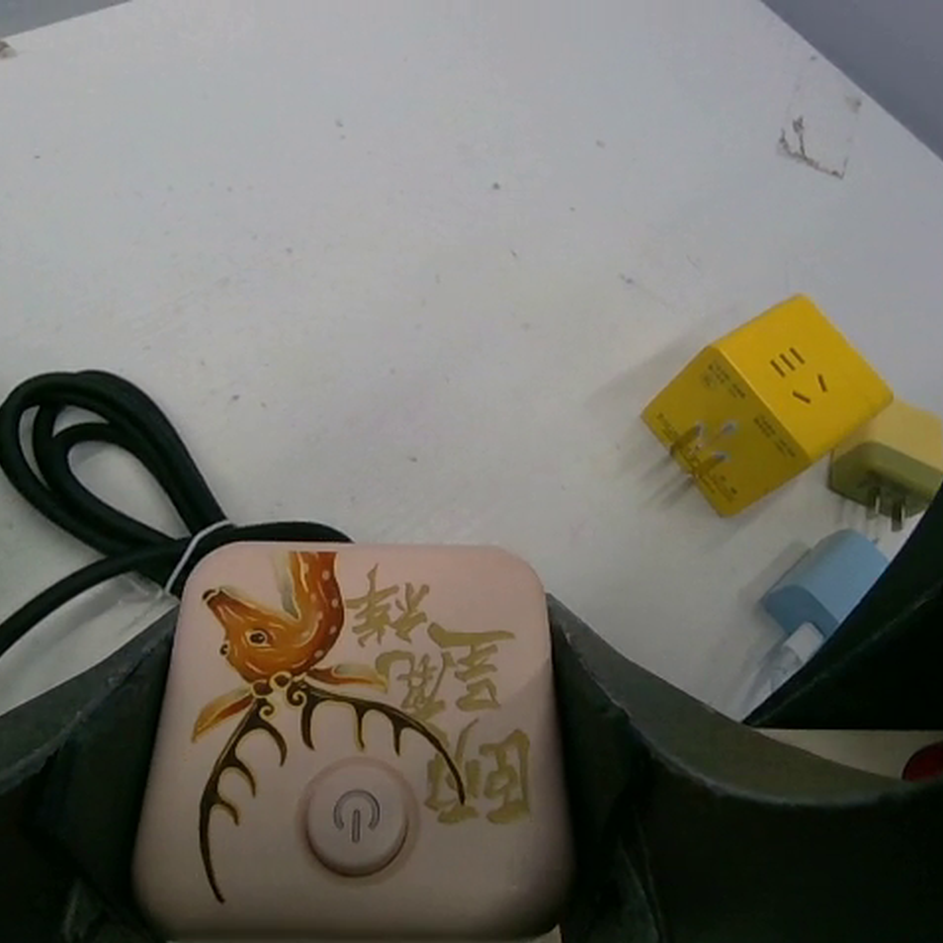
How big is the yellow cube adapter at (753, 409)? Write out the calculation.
True size ≈ 8.0 cm
Opposite edges: (682, 466), (843, 339)
Apparent size = √((843 − 682)² + (466 − 339)²) = 205 px
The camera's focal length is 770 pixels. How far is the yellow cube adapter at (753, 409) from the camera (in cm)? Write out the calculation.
Depth = focal length × true size ÷ apparent size = 770 × 8.0 ÷ 205 = 30.0 cm
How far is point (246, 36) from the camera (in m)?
0.390
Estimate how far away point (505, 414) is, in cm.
32.9
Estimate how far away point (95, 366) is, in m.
0.296
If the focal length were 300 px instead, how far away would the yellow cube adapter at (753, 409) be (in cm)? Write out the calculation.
Depth = focal length × true size ÷ apparent size = 300 × 8.0 ÷ 205 = 11.7 cm
